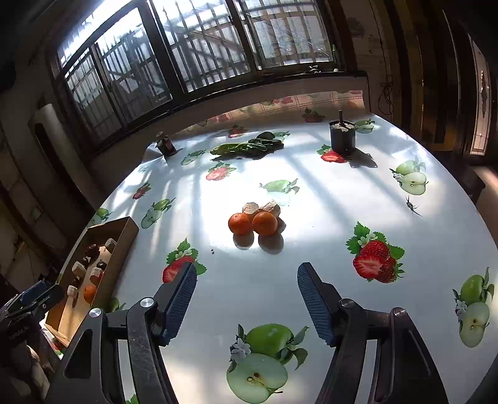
Prompt: Tell me the width of the orange at (265, 223) in the real world. A rough figure will do. Tell me briefly.
Response: 3 cm, roughly.

Prompt: Find which of the orange at (265, 223) and the small dark bottle at (343, 140) lies farther from the camera. Tell me briefly.
Response: Looks like the small dark bottle.

Prompt: The small dark bottle at (343, 140) and the dark holder at (165, 145): distance? A rough figure will do. Tell me briefly.
Response: Somewhere around 62 cm.

Prompt: Say the depth of the dark holder at (165, 145). A rough figure will do. Tell me briefly.
Response: Close to 66 cm.

